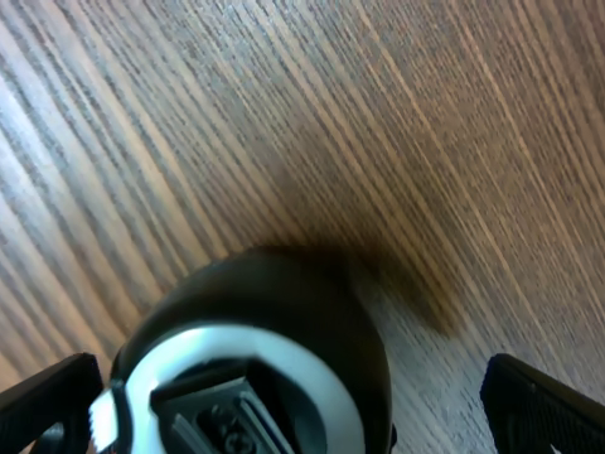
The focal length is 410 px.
camera range to the surface at (x=101, y=154)	95 millimetres
the surface at (x=498, y=125) depth	93 millimetres
the surface at (x=209, y=435) depth value	67 millimetres
depth reading for the surface at (x=262, y=162)	95 millimetres
greater camera distance (the surface at (x=224, y=256), the surface at (x=189, y=414))	the surface at (x=224, y=256)
